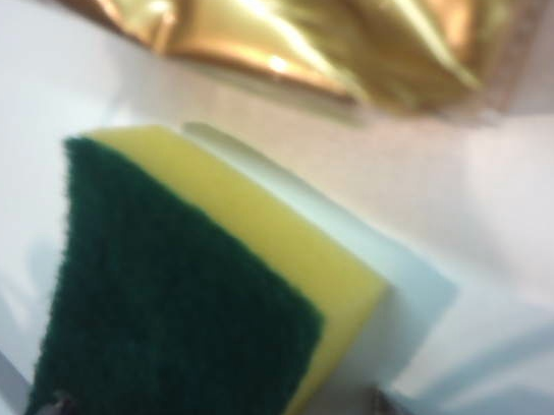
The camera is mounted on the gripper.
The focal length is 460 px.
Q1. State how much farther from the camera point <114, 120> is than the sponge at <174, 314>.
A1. Behind the sponge at <174, 314>, at a greater camera distance, sits point <114, 120>, by 4cm.

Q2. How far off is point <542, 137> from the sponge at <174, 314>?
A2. The Euclidean distance from the sponge at <174, 314> to point <542, 137> measures 8cm.

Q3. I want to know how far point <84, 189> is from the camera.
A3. Point <84, 189> appears at a camera distance of 11cm.

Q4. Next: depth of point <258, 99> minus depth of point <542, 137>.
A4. The depth of point <258, 99> minus the depth of point <542, 137> comes out to 3cm.

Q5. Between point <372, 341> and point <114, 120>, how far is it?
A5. Measured point to point, point <114, 120> and point <372, 341> are 10cm apart.

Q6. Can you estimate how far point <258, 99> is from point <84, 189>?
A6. Going straight from point <84, 189> to point <258, 99> covers 5cm.

